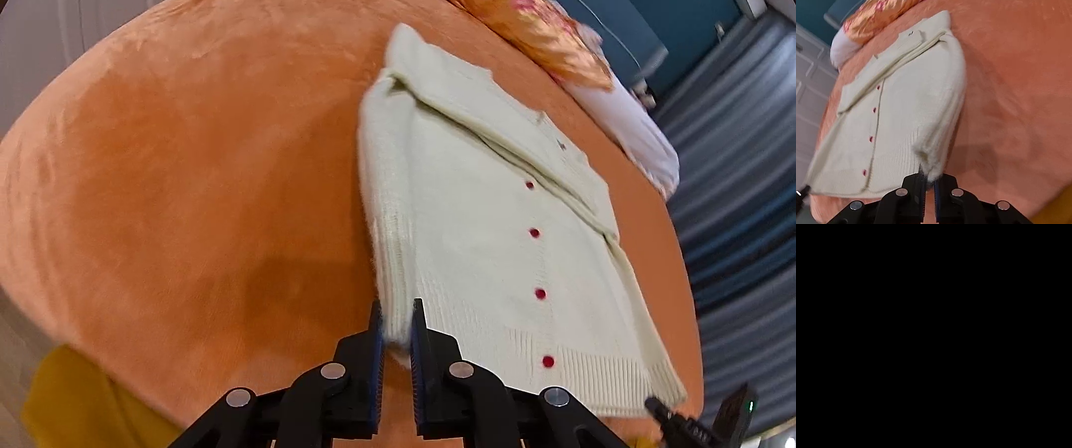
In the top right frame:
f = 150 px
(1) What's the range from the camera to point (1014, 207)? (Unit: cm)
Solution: Depth: 5.8 cm.
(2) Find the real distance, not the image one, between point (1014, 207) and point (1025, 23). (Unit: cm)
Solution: It's about 31.2 cm.
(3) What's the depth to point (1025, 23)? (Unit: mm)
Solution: Looks like 217 mm.
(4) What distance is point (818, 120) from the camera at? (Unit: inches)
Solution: Its depth is about 45.8 in.
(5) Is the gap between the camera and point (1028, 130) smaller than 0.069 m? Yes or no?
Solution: No.
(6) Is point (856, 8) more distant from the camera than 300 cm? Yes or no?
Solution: No.
